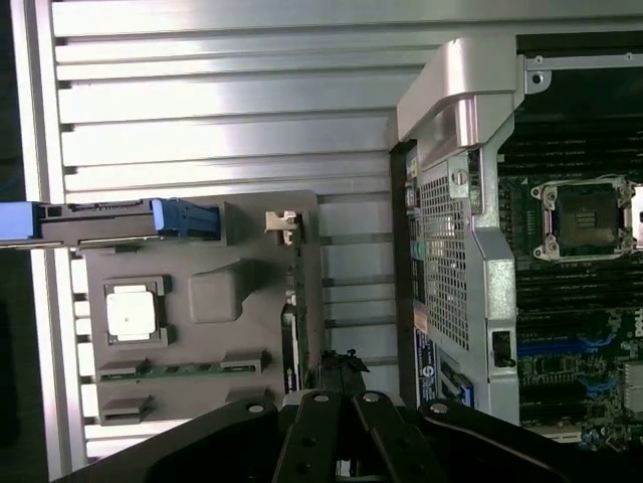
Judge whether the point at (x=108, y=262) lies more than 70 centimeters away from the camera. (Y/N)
N

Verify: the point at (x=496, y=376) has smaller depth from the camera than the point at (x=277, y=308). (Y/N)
Y

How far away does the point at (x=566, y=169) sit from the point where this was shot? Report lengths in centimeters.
Approx. 36.1 centimeters

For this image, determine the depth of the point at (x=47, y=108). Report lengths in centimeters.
Approx. 36.5 centimeters

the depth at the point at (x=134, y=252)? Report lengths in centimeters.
Approx. 36.5 centimeters

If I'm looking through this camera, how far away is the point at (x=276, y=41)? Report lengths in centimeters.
Approx. 37.1 centimeters

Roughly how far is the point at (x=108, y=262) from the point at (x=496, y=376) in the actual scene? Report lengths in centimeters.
Approx. 33.4 centimeters

